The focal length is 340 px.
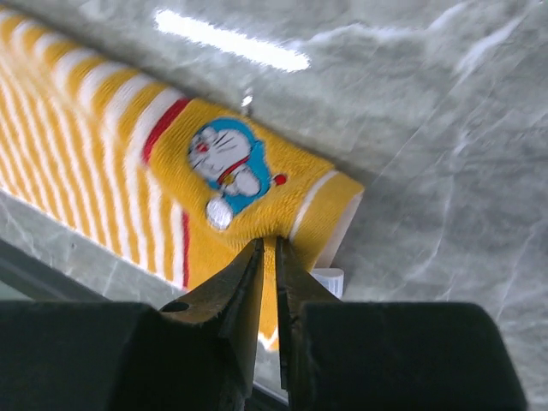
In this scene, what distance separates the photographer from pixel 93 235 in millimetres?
239

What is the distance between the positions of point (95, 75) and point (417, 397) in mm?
185

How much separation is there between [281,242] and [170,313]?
0.07 meters

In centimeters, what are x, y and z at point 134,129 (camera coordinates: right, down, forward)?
(-6.9, -3.5, 15.7)

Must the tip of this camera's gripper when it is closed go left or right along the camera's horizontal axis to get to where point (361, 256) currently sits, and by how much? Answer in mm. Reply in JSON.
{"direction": "right", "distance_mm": 49}

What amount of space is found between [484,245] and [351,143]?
7.4 centimetres

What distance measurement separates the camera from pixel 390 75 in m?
0.12

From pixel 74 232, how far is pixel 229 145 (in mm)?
228

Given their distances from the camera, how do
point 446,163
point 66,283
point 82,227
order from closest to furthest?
point 446,163 → point 82,227 → point 66,283

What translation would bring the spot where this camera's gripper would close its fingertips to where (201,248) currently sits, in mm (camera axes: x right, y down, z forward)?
(-43, 9, 54)

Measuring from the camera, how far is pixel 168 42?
0.15 m

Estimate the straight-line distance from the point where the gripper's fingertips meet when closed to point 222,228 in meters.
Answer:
0.02

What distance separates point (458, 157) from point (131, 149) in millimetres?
148

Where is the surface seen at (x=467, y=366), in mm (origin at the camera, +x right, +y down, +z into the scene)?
(17, 15, 30)

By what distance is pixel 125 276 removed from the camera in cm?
31.2

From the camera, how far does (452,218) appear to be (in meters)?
0.15

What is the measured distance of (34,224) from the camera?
329 millimetres

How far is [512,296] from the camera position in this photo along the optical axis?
0.16m

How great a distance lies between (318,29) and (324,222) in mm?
75

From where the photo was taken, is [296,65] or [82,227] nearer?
[296,65]

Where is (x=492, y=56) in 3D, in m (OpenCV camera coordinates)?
(0.069, -0.048, 0.108)

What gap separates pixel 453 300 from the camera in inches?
6.77

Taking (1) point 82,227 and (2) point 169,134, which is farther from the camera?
(1) point 82,227

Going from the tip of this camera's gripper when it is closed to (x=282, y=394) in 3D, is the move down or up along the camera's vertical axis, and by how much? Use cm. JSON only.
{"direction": "down", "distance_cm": 16.5}

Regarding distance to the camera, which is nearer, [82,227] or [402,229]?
[402,229]

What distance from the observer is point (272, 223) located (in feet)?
0.47

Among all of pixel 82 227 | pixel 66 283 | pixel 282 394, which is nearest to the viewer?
pixel 82 227
